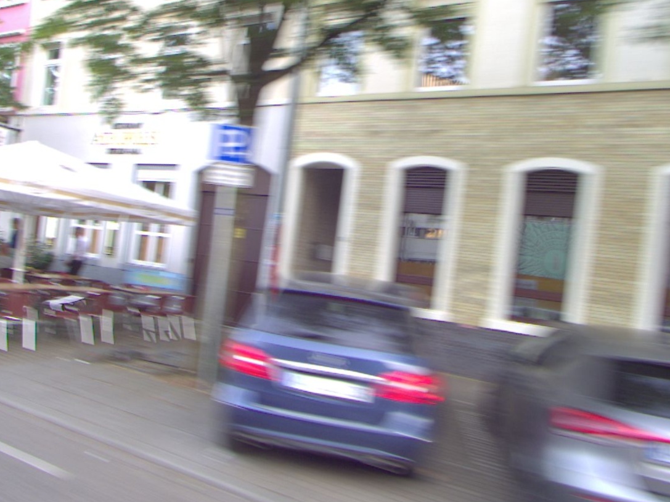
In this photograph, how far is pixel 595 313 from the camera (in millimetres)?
9434

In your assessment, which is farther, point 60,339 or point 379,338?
point 60,339

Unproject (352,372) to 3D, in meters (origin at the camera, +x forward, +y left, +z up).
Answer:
(4.40, -0.13, -0.86)

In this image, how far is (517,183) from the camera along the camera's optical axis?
1024 cm

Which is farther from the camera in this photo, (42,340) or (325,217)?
(325,217)

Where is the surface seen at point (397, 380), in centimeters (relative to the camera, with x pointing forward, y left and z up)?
(444, -46, -92)

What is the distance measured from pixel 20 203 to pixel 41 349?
16.5ft

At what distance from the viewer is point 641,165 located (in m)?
9.35

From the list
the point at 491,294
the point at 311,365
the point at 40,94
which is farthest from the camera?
the point at 40,94

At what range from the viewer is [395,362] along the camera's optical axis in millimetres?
4479

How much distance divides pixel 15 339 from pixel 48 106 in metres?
10.3

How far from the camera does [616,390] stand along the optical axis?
359 cm

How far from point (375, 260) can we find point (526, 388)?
6.64m

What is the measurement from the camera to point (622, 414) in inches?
141

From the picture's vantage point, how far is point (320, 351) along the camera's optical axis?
4.47m

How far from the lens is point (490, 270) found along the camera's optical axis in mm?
10312

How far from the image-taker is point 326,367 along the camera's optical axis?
4.45m

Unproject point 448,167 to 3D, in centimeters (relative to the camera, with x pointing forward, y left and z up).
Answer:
(1085, -200, 141)

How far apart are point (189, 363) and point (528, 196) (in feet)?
19.9

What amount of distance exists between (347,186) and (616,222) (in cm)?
488

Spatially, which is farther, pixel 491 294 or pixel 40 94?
pixel 40 94

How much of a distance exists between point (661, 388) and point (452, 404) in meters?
4.69

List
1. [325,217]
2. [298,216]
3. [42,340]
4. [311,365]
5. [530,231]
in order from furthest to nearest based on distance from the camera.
[530,231] → [325,217] → [298,216] → [42,340] → [311,365]
